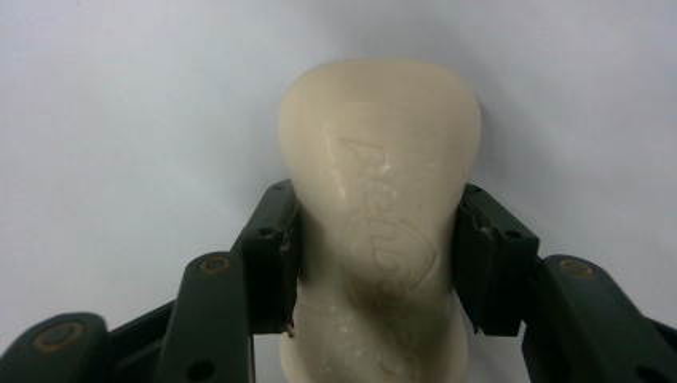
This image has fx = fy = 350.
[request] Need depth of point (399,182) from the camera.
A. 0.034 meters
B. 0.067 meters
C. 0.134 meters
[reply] B.
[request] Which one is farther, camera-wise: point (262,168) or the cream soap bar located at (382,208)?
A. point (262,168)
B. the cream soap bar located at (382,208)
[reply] A.
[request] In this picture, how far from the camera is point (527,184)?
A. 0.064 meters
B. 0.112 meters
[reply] B.
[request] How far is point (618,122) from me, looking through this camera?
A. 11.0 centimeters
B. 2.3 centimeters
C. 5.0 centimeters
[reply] A.
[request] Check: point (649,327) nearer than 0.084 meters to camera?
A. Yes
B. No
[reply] A.
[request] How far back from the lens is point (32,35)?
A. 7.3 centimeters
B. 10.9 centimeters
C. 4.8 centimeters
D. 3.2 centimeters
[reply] B.
